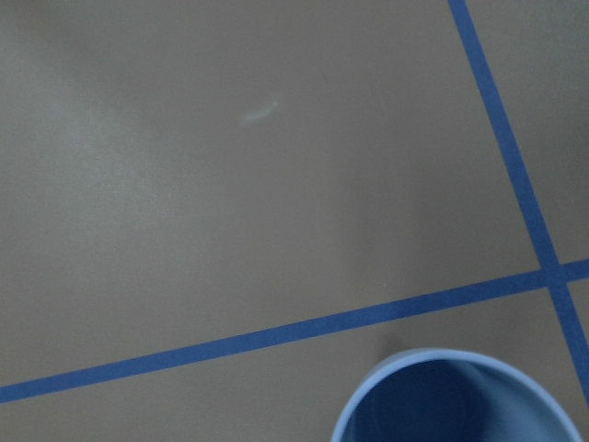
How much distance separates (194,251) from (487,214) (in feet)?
0.589

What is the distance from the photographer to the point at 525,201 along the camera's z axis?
247 mm

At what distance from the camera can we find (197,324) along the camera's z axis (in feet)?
0.871

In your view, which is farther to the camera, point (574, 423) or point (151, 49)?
point (151, 49)

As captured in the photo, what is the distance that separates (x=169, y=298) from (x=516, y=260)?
20.9cm

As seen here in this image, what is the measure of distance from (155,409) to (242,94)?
0.684 feet

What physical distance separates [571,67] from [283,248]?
0.205m

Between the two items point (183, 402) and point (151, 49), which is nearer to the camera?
point (183, 402)

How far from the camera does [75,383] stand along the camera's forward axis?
0.270 meters

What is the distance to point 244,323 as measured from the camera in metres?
0.261

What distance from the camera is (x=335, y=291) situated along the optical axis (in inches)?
10.05

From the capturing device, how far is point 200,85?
0.973 ft

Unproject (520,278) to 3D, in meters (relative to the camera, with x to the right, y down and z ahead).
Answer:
(0.126, 0.031, 0.240)

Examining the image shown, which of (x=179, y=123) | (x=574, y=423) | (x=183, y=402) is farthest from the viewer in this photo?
(x=179, y=123)

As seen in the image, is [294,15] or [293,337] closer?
[293,337]

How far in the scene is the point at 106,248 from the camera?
0.285 meters

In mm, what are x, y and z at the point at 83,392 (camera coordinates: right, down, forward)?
(-134, 107, 269)

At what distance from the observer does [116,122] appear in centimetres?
30.2

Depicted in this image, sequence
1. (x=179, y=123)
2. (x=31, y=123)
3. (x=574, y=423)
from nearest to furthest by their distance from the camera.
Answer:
(x=574, y=423)
(x=179, y=123)
(x=31, y=123)

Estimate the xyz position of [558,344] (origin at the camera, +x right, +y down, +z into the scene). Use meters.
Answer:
(0.142, 0.066, 0.231)

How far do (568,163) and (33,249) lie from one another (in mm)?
346

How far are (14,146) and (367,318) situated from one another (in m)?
0.279

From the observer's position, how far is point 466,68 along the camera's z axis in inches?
10.52
